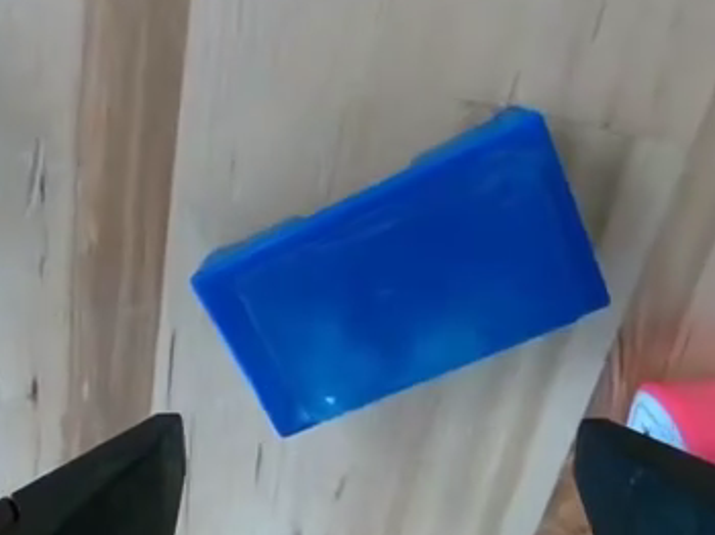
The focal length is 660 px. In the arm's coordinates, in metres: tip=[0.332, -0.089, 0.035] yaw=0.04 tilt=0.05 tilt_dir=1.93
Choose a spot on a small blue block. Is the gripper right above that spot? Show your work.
Small blue block: at (440, 268)
Where the gripper would land: (371, 395)
Gap right in the image ≈ 0.009 m
Gap up in the image ≈ 0.031 m
Image right, in the arm's axes = (cos(yaw), sin(yaw)) = (cos(0.04), sin(0.04)) = (0.999, 0.040)
Image up, in the arm's axes = (-sin(yaw), cos(yaw)) = (-0.040, 0.999)
Move = gap right × image right + gap up × image up = 0.009 × (0.999, 0.040) + 0.031 × (-0.040, 0.999) = (0.008, 0.031) m
Goal = tip + move = (0.332, -0.089) + (0.008, 0.031) = (0.340, -0.058) m
Distance to move = √(0.008² + 0.031²) = 0.032 m
Lined up (within 0.02 m)? 0.032 ≥ 0.02, so no
